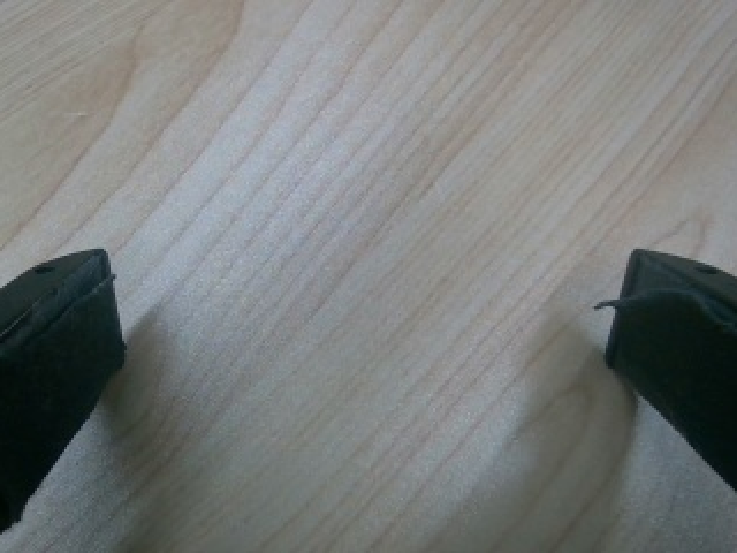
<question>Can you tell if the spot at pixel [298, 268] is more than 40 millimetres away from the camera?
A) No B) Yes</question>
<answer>B</answer>
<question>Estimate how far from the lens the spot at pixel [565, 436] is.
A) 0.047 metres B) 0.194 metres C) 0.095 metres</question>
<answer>C</answer>
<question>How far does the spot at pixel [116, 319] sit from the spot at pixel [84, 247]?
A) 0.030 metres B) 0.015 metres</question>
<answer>A</answer>
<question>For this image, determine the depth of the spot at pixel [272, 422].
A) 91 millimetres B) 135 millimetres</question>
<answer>A</answer>
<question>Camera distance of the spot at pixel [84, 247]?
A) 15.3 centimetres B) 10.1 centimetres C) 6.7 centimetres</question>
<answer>B</answer>
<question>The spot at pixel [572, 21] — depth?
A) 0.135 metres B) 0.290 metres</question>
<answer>A</answer>
